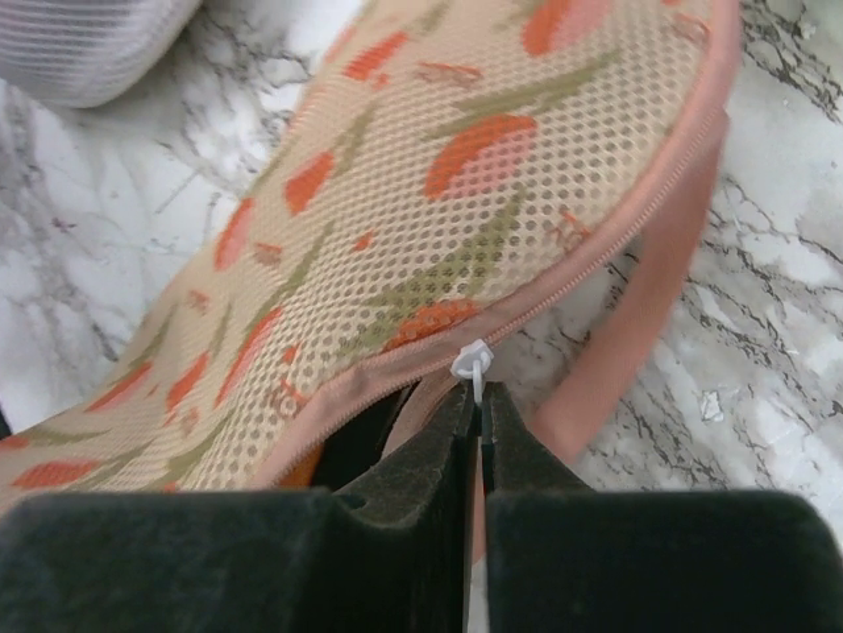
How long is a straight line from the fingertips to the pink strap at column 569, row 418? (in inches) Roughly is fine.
approx. 3 in
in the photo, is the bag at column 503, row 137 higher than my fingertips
yes
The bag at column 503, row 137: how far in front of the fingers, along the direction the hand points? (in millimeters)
approx. 43 mm
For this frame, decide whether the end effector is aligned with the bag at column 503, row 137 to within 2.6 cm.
no
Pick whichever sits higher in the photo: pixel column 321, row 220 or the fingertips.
pixel column 321, row 220
